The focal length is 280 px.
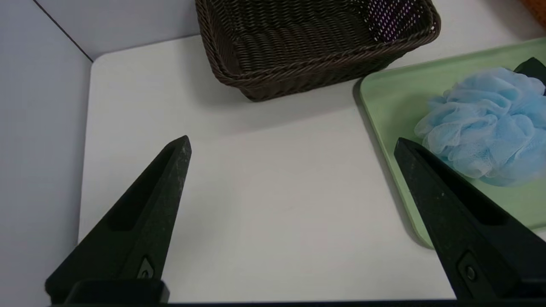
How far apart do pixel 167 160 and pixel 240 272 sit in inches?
10.68

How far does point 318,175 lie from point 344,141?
66 mm

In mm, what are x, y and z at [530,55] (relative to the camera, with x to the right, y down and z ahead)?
(410, -159, 434)

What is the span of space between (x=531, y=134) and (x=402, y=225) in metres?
0.164

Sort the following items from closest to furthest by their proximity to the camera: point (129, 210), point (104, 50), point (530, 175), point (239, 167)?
point (129, 210) → point (530, 175) → point (239, 167) → point (104, 50)

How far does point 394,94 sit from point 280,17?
0.765ft

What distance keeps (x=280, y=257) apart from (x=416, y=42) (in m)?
0.315

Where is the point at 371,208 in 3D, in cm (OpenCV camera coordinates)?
(12.8, 6.9, 35.7)

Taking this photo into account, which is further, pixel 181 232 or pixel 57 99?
pixel 57 99

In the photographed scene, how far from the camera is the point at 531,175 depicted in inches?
11.22

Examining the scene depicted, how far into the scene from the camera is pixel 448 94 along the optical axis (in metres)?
0.345

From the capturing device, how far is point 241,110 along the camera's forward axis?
42.8 cm

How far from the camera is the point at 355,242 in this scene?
341 millimetres

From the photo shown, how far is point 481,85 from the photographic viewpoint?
0.302 m

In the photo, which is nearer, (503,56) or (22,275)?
(22,275)

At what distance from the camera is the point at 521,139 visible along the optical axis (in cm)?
28.0

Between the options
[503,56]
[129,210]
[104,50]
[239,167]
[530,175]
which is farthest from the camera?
[104,50]

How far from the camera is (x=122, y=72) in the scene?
47.5 centimetres

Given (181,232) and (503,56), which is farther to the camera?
(503,56)

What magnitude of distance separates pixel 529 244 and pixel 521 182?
30.1 centimetres

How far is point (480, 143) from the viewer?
0.966ft

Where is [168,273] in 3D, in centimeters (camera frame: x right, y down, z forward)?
(-13.0, 14.7, 34.0)

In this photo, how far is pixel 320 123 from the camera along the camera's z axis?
1.345 feet
